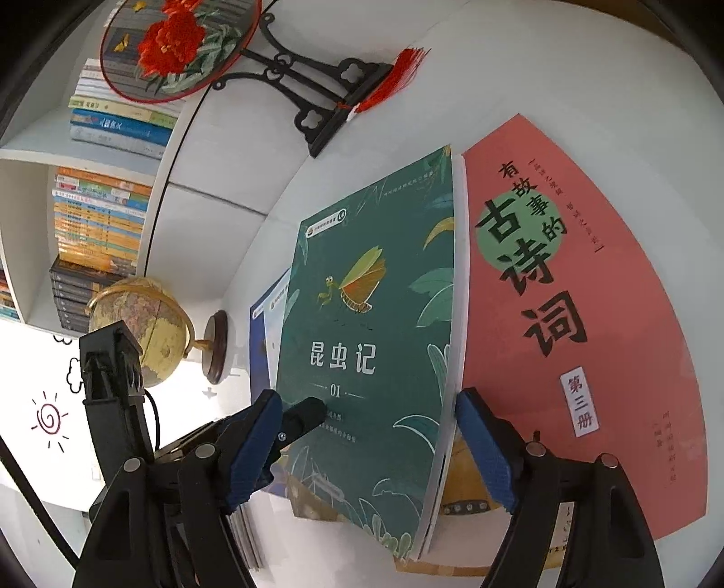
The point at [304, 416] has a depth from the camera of 6.2 inches.
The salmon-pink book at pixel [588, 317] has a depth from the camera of 3.4 inches.
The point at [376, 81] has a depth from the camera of 9.2 inches.
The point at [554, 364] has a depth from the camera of 3.6 inches.
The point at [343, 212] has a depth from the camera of 8.0 inches.
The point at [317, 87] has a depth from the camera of 9.5 inches.
